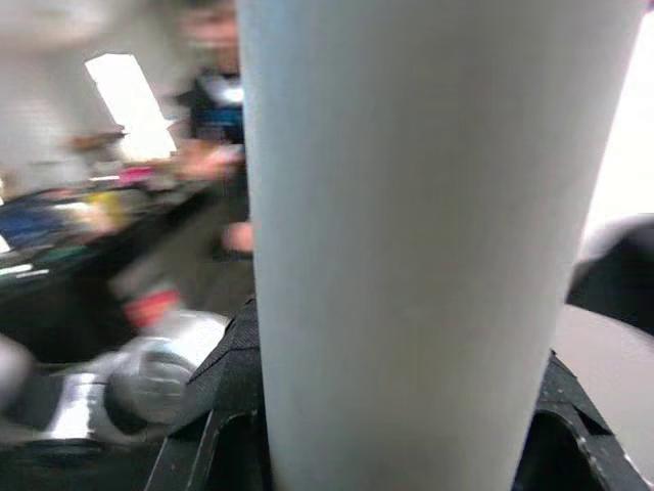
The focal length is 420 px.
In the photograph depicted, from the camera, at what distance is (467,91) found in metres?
0.044

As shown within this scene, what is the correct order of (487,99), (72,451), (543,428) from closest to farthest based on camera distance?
(487,99) → (543,428) → (72,451)

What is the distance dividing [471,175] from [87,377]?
13.91 inches

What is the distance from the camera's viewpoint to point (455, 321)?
0.178 ft

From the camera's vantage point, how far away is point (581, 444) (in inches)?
2.39

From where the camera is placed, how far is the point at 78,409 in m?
0.306

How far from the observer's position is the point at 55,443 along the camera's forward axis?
0.984ft

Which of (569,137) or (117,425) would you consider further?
(117,425)

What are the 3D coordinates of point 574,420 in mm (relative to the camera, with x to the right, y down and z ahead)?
(38, 27, 63)

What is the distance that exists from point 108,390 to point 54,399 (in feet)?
0.133

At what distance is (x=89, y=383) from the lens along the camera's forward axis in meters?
0.313

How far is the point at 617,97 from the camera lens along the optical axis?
0.163 feet

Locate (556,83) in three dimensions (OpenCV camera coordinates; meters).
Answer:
(0.025, -0.017, 0.045)

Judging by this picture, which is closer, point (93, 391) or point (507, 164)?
point (507, 164)

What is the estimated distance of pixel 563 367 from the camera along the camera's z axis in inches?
2.89

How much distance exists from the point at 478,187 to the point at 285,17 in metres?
0.029

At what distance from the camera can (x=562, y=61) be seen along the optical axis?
4.4cm

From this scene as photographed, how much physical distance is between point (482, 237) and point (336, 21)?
0.097 ft

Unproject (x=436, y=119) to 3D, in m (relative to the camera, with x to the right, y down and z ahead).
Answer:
(0.012, -0.013, 0.045)

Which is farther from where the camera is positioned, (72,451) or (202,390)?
(72,451)

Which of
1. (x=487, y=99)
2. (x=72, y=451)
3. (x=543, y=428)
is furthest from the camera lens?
(x=72, y=451)
